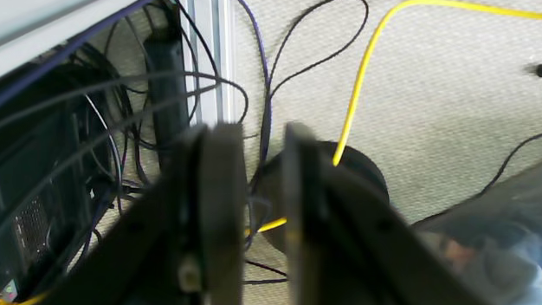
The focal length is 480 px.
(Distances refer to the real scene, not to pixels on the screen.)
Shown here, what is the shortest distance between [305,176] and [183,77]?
0.585 m

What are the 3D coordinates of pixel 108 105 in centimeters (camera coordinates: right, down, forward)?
(-24.3, -7.0, 70.9)

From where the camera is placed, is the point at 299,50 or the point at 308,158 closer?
the point at 308,158

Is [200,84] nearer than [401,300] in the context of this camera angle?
No

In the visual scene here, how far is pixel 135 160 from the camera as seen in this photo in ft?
2.453

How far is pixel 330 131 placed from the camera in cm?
71.2

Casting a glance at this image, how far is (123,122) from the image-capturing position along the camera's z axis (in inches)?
27.46

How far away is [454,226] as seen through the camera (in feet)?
2.342

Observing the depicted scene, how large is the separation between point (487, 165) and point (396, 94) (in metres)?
0.180

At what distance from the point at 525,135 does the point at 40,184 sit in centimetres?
65.2

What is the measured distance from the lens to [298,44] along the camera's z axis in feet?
2.155

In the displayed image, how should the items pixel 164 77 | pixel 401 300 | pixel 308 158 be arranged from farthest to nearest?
pixel 164 77, pixel 308 158, pixel 401 300

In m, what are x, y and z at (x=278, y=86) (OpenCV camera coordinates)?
(0.010, -0.093, 0.687)

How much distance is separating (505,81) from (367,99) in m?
0.181

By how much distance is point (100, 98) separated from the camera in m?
0.690

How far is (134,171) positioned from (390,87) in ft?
1.356

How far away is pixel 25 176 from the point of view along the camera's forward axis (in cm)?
53.3

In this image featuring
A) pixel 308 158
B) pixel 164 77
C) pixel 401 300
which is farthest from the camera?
pixel 164 77

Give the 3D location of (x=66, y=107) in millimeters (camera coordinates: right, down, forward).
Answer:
(-267, -57, 615)

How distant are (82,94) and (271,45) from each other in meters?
0.266

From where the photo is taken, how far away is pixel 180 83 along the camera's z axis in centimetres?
65.9

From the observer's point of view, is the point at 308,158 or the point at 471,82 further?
the point at 471,82

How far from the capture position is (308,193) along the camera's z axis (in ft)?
0.302
